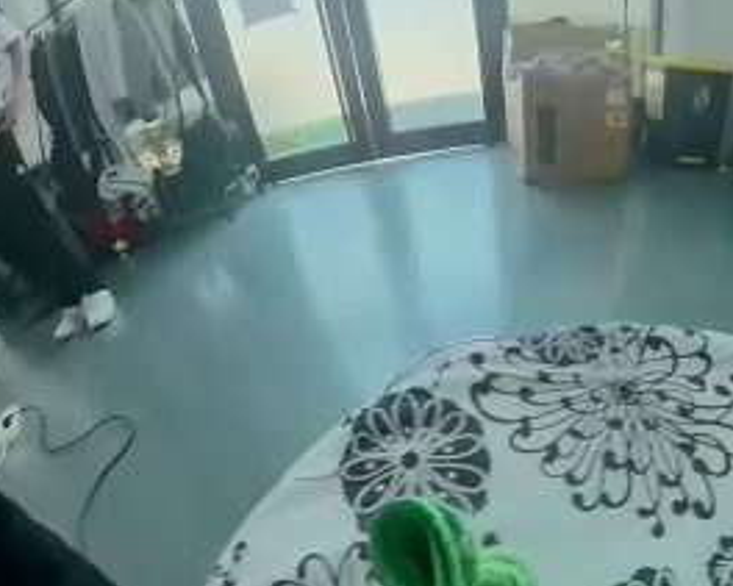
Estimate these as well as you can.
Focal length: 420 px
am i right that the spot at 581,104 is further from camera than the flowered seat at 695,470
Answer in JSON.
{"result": true}
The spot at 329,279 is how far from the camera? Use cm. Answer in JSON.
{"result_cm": 152.7}
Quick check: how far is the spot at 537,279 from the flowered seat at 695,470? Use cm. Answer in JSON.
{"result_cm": 114.8}
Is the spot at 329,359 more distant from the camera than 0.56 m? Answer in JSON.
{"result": true}
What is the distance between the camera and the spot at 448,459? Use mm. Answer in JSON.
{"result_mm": 188}
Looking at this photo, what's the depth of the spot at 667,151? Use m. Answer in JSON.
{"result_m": 1.839}
